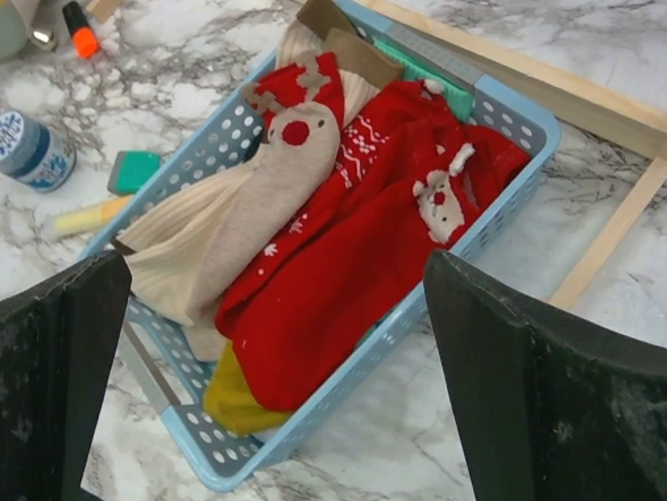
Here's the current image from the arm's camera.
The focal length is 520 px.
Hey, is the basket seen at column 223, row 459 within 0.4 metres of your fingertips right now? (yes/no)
yes
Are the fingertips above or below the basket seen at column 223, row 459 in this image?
above
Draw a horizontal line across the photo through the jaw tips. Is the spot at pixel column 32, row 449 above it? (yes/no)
no
